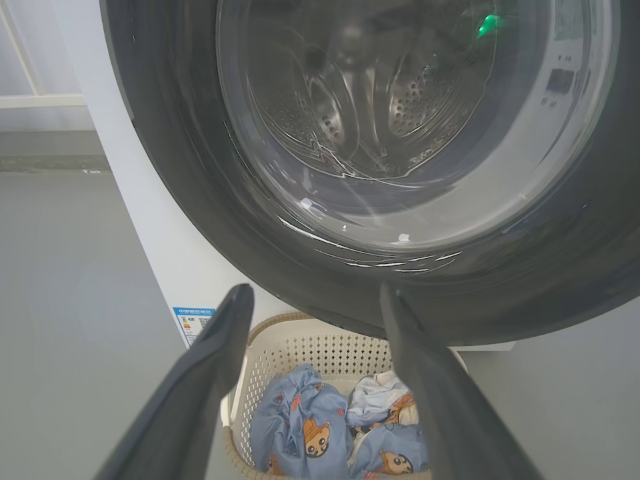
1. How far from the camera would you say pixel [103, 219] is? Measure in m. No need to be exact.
The distance from the camera to pixel [103, 219] is 0.91 meters.
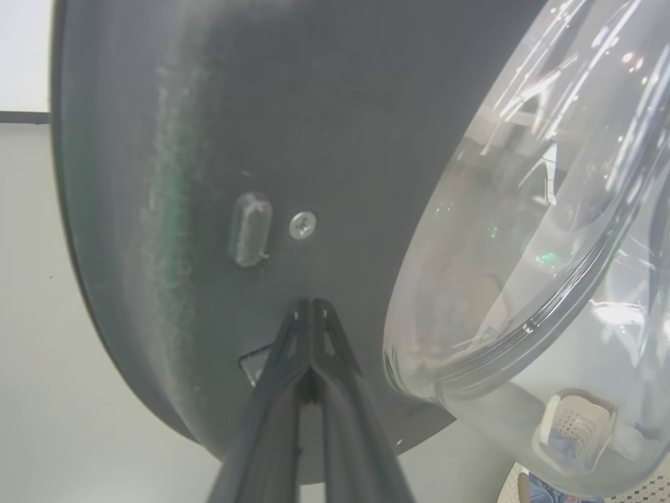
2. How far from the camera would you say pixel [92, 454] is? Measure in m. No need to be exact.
The distance from the camera to pixel [92, 454] is 0.45 meters.
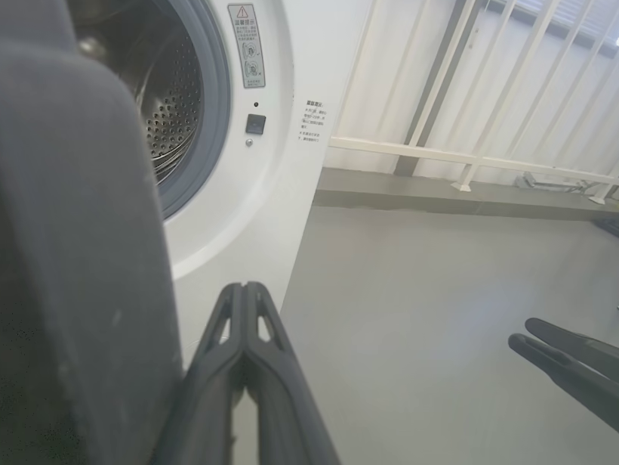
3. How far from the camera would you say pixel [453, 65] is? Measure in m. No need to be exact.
The distance from the camera to pixel [453, 65] is 1.45 meters.
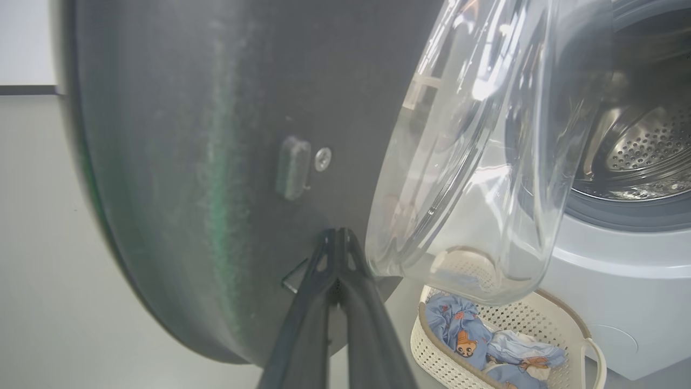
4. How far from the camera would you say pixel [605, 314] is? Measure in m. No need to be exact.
The distance from the camera to pixel [605, 314] is 0.46 meters.
